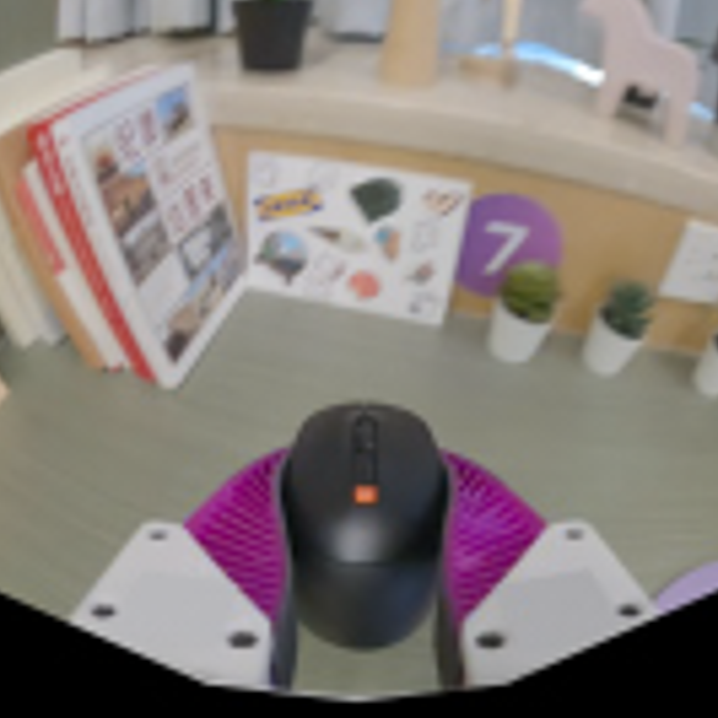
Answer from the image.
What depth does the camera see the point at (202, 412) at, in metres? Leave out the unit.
0.389
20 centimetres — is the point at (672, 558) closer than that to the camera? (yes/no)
No.
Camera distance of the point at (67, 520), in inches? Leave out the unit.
11.9
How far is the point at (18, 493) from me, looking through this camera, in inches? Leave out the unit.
12.0
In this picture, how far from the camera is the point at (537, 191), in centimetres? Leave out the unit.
38.3
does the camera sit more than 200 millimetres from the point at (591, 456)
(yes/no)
Yes.
